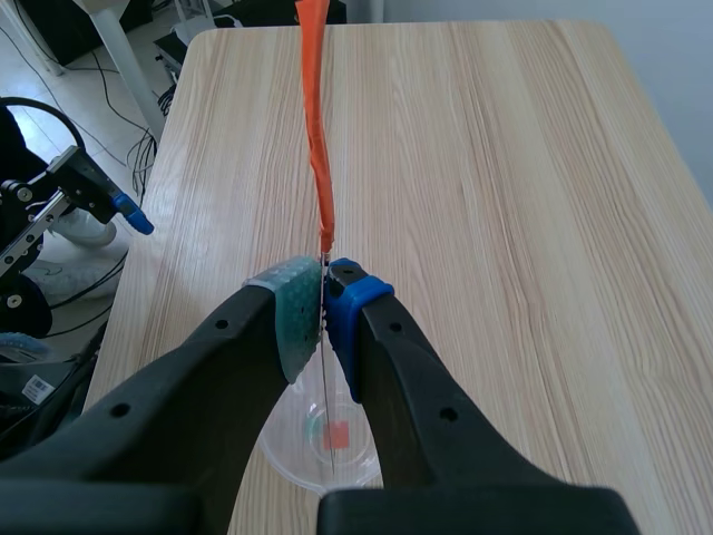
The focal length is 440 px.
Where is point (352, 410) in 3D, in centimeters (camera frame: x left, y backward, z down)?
(0.9, -35.2, 11.8)

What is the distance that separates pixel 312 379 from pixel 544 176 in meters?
0.33

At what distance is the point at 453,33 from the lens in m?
0.62

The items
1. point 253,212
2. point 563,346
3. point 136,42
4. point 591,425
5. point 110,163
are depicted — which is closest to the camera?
point 591,425

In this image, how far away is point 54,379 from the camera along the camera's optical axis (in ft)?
1.88

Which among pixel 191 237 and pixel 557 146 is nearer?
pixel 191 237

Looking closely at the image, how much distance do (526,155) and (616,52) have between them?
0.840ft

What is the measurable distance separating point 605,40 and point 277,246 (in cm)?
55.5

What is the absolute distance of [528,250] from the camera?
43.4 centimetres

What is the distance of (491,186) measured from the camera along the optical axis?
47.8 cm

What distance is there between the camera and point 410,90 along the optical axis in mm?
560

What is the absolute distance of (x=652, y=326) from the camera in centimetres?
38.8

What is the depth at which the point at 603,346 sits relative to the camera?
37.8cm

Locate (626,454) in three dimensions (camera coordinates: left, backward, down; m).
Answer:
(-0.203, -0.332, 0.146)

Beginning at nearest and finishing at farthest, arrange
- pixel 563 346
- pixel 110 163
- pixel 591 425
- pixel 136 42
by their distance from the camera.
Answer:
pixel 591 425 → pixel 563 346 → pixel 110 163 → pixel 136 42

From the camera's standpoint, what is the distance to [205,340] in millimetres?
81

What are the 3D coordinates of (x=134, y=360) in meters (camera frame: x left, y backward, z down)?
(0.202, -0.380, 0.084)

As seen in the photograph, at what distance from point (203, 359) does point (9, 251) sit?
0.32 m

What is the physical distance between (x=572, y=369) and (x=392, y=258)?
0.19 m

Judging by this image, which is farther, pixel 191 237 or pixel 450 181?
pixel 450 181

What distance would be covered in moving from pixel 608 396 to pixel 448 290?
159mm

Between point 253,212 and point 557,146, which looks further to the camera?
point 557,146

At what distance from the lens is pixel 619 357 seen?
1.224 feet
